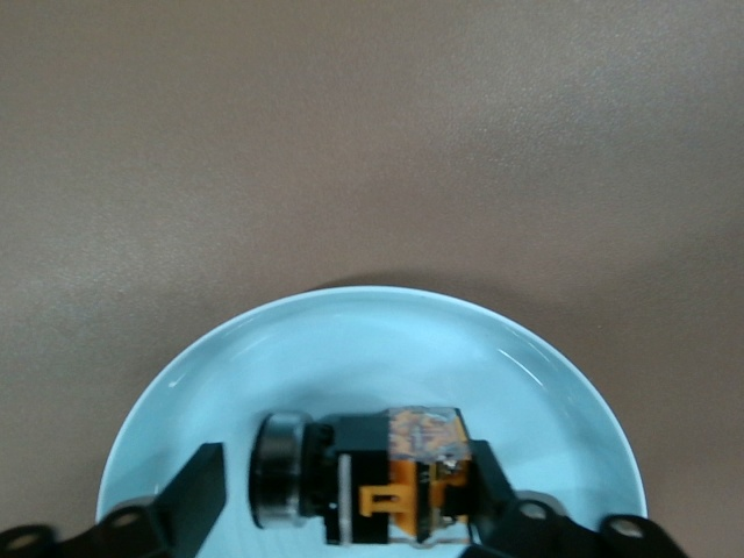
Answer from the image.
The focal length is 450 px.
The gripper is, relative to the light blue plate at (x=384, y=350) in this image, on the left.
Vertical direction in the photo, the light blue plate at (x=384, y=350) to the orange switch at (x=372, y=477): down.
